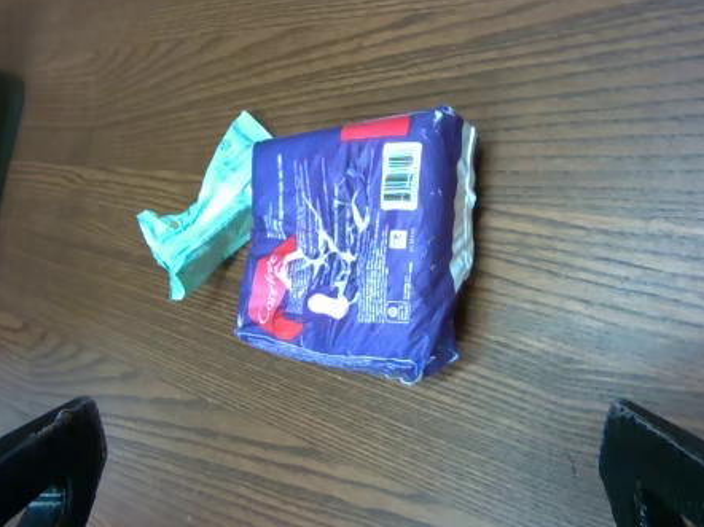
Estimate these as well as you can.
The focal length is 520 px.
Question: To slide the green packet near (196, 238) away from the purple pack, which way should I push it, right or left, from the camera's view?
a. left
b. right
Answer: a. left

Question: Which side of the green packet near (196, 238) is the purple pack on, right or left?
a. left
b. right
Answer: b. right

